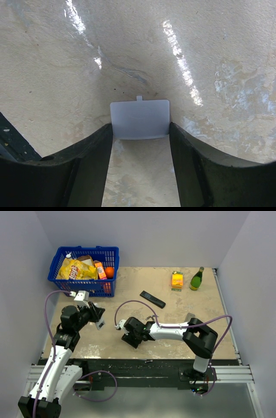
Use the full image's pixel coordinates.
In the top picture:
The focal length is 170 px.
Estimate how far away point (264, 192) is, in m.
0.038
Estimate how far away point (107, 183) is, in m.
0.176
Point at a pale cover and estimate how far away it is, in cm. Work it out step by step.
Pixel: (140, 118)
Opposite edges: (111, 118), (169, 116)
Size in pixels = sqrt((169 - 111)^2 + (118 - 116)^2) = 58 px
True size: about 4.9 cm
Depth = focal length * true size / size in pixels = 170 * 4.9 / 58 = 14.4 cm
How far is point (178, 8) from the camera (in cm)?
11.7
